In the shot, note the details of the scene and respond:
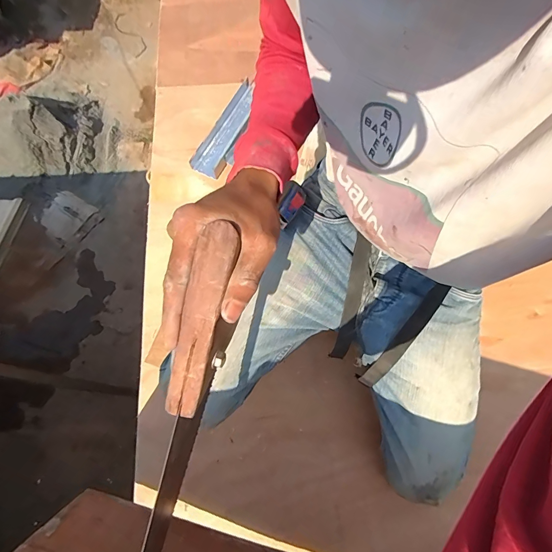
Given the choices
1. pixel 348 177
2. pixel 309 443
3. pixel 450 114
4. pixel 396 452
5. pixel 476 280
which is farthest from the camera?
pixel 309 443

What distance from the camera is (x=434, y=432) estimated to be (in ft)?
1.71

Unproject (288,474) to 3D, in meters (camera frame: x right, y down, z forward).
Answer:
(0.024, 0.372, 0.637)

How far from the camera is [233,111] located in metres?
0.94

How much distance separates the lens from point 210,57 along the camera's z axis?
1.01m

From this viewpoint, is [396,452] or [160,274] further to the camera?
[160,274]

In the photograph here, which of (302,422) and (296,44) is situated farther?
(302,422)

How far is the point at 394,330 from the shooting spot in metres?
0.49

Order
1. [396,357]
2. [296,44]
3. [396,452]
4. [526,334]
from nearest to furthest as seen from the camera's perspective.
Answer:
[296,44]
[396,357]
[396,452]
[526,334]

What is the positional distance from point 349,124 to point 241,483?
622mm

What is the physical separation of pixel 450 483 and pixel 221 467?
0.39 m

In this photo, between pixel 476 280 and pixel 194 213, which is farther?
pixel 476 280

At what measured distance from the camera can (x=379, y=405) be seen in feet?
1.84

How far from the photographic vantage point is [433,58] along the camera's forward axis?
0.20 meters

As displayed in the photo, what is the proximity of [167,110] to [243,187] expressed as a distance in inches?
32.06

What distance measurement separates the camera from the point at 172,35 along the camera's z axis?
3.422ft

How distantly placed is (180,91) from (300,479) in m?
1.02

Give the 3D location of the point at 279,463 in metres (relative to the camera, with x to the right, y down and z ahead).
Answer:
(0.007, 0.355, 0.644)

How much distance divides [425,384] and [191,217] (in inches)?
17.10

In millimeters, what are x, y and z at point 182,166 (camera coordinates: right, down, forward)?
(-237, -279, 864)

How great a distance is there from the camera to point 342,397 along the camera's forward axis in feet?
2.27

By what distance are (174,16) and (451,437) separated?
1.35m

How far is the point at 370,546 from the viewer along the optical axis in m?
0.59
